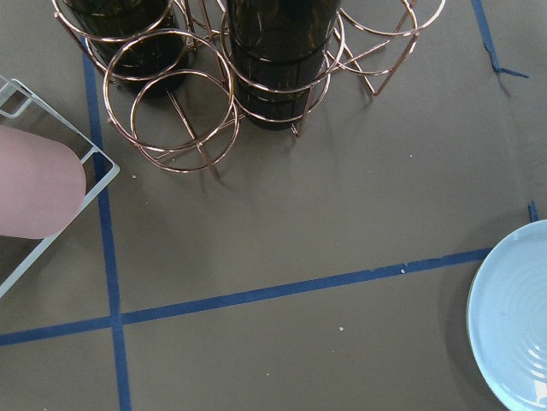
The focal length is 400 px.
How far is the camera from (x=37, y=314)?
34.9 cm

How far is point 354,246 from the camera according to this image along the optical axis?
370mm

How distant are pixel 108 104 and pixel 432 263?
30.5 centimetres

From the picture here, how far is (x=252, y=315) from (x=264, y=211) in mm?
94

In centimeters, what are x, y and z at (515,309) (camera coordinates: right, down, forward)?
(22.3, 9.4, 36.6)

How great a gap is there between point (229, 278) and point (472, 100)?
11.65 inches

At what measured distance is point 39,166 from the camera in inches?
10.28

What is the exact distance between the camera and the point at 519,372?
1.173ft

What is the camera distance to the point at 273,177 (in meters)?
0.376

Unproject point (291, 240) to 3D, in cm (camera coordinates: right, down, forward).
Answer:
(1.7, 3.0, 36.9)

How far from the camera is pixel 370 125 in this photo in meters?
0.388

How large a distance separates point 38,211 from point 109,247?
9.9 cm

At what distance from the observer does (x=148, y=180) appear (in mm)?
371

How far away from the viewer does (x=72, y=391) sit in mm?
341

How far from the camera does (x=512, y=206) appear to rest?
15.10 inches

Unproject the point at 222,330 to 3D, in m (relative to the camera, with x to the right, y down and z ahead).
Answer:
(-0.046, 0.109, 0.354)

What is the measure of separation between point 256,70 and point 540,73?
315mm

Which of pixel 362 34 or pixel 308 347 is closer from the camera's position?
pixel 308 347

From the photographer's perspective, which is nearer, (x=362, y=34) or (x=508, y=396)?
(x=508, y=396)

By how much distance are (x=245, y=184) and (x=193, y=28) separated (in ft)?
0.535

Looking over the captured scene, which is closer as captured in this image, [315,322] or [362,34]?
[315,322]
